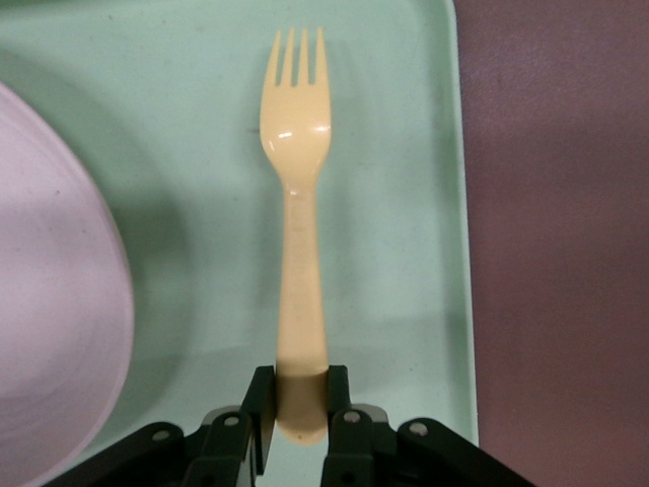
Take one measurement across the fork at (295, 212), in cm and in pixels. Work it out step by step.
Actual size: about 13.4 cm
Endpoints: (295, 83), (295, 441)
Size in the image = 441 - 83 = 358 px
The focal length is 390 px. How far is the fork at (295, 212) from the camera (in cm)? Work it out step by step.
Distance = focal length * actual size / size in the image = 390 * 13.4 / 358 = 14.6 cm
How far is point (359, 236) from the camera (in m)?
0.174
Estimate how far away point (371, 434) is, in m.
0.110
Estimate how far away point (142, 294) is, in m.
0.178
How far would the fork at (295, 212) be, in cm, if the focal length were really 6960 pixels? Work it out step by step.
Distance = focal length * actual size / size in the image = 6960 * 13.4 / 358 = 260.5 cm
